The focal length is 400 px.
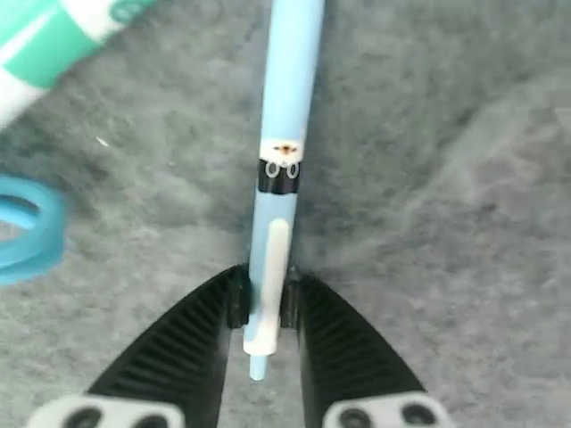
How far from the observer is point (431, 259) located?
0.12 metres

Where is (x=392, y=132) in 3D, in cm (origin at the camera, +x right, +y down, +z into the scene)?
(2.6, -2.2, 10.7)

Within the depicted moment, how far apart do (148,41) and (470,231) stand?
0.10 m

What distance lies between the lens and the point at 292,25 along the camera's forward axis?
0.298ft

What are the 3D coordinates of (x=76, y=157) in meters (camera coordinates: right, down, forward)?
(-0.060, -0.016, 0.112)

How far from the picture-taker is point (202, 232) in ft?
0.40

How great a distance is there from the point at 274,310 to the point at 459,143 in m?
0.07

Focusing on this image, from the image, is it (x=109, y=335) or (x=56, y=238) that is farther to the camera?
(x=109, y=335)

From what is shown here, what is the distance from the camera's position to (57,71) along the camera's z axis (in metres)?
0.09

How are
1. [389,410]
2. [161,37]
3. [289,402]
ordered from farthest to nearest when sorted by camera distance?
[289,402], [161,37], [389,410]

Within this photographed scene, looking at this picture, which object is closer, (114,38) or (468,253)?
(114,38)

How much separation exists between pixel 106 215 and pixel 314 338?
0.07m

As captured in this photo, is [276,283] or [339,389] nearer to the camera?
[339,389]

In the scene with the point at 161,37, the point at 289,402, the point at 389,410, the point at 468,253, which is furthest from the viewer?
the point at 289,402

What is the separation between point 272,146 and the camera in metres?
0.10

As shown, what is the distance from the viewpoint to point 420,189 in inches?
4.46

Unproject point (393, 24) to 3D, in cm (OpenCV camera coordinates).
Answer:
(2.4, -4.5, 9.6)

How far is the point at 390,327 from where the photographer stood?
135 millimetres

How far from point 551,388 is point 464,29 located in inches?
5.05

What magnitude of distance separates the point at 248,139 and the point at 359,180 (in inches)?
1.29

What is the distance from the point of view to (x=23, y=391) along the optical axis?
154 millimetres

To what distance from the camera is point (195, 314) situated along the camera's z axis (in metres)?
0.10
